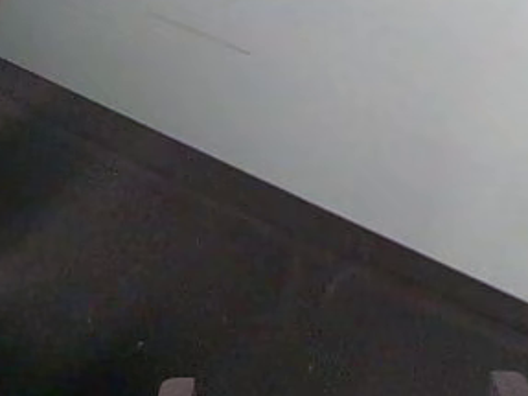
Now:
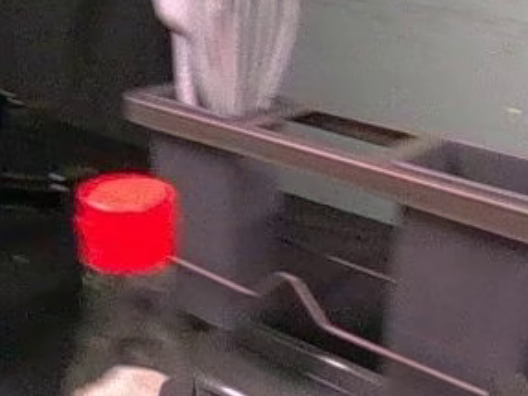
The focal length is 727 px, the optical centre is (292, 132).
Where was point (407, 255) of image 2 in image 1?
out of view
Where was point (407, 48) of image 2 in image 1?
out of view
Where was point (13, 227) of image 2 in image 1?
out of view
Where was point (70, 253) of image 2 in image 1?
out of view
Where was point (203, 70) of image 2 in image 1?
out of view
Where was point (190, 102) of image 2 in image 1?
out of view
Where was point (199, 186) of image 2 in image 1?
out of view
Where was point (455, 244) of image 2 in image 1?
out of view
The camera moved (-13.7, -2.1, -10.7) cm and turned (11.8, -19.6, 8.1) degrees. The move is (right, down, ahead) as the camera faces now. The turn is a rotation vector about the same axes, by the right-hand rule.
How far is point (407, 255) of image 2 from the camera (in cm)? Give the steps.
In image 1: out of view, so can't triangulate
Depth by eye: about 30.5 cm
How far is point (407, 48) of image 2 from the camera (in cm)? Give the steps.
In image 1: out of view, so can't triangulate
Depth by eye: about 90.7 cm
